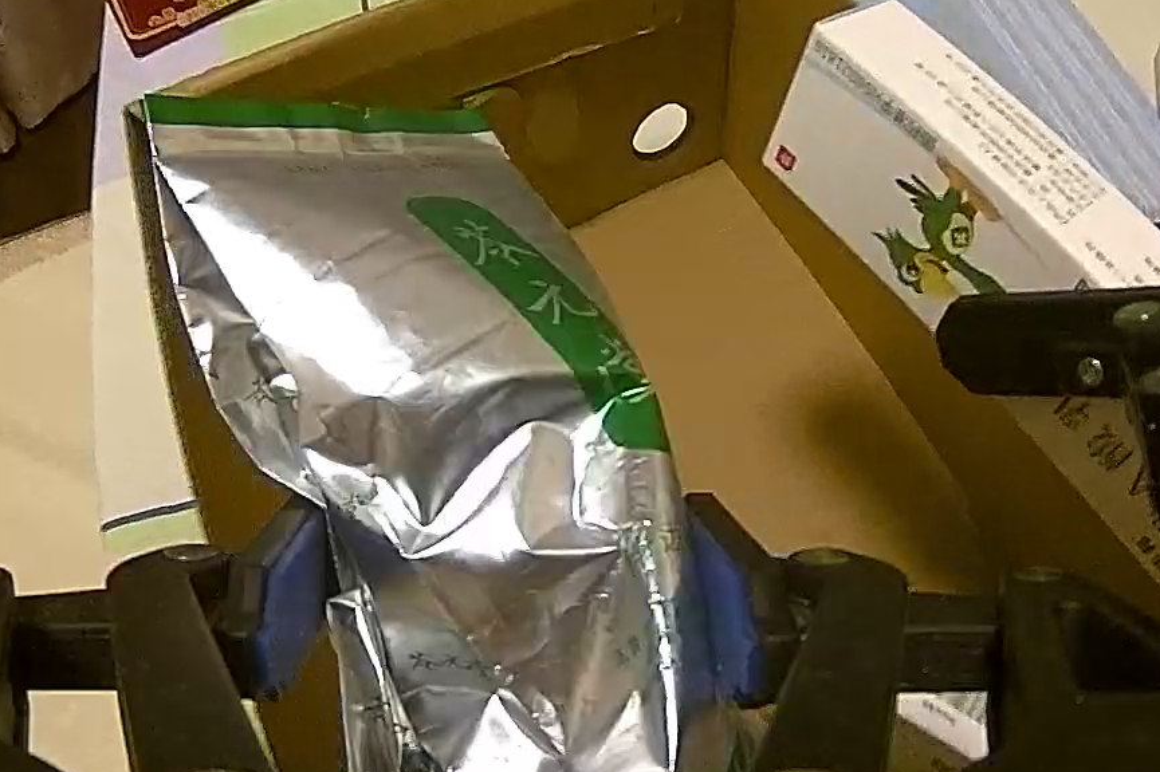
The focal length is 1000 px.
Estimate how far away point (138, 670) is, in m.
0.076
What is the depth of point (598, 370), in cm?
14.0
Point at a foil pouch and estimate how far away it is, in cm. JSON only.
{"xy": [425, 382], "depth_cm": 13.7}
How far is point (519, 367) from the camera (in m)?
0.139
